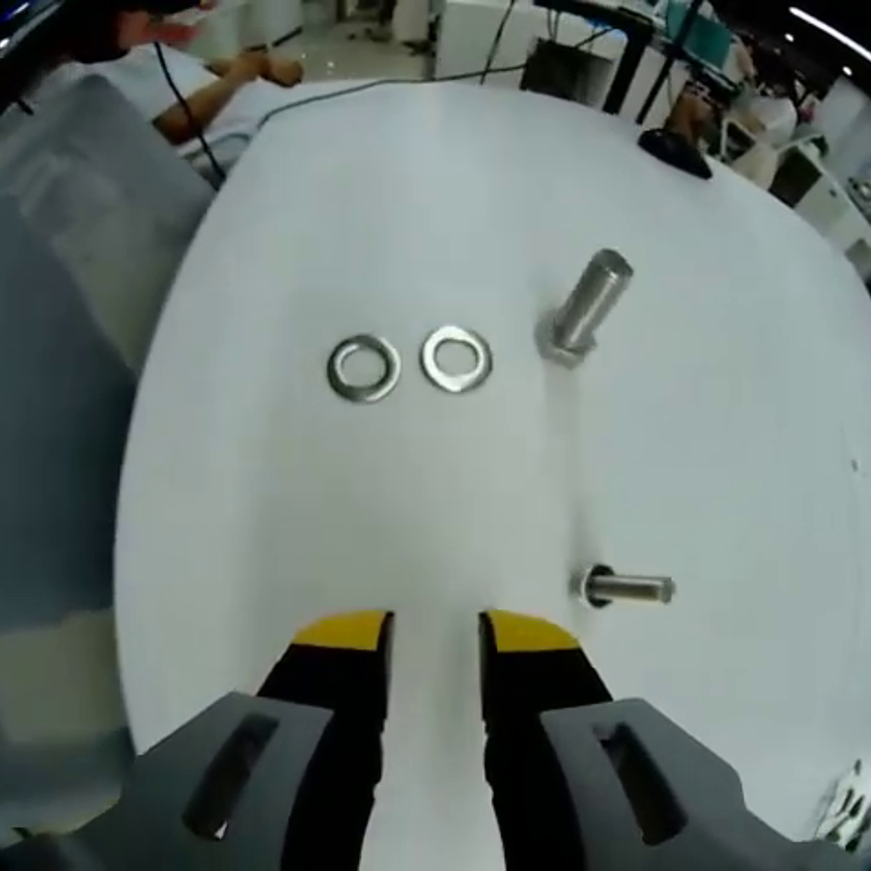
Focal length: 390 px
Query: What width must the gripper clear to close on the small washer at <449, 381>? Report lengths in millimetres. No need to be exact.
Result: 34
